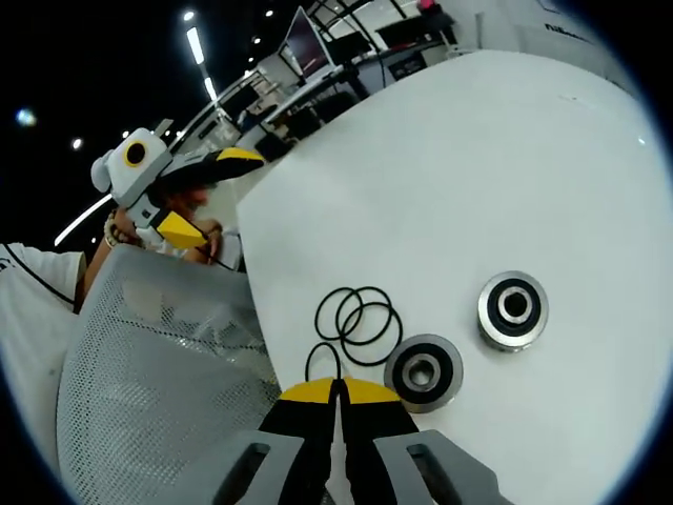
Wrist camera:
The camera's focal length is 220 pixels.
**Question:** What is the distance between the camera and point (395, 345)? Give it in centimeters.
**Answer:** 12.7 cm

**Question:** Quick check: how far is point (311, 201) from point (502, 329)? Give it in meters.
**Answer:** 0.253 m

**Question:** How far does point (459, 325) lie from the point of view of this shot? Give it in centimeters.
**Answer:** 11.3 cm

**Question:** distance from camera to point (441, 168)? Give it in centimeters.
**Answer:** 18.7 cm

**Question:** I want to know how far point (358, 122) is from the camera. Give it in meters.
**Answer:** 0.371 m

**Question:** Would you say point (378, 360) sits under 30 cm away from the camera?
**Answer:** Yes

